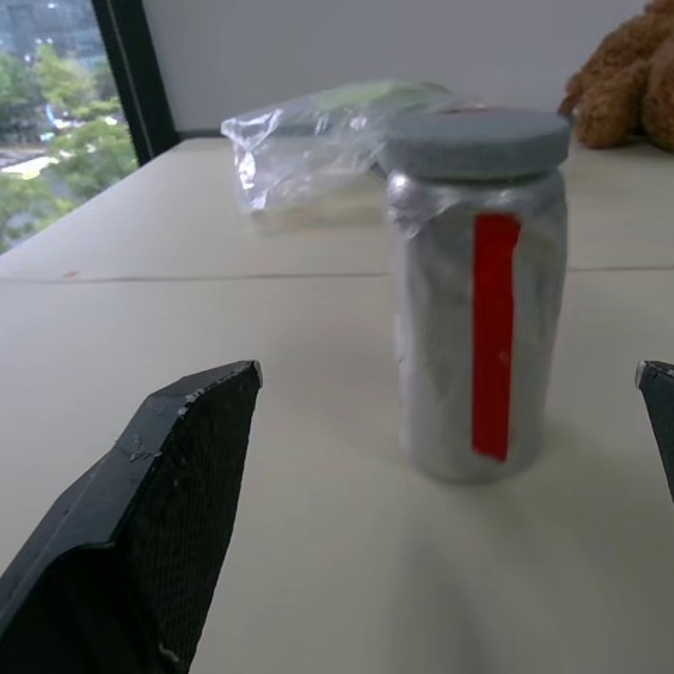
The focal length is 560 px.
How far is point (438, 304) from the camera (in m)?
0.141
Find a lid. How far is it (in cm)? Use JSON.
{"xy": [475, 142], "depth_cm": 12.1}
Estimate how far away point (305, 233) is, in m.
0.350
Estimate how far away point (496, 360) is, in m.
0.146
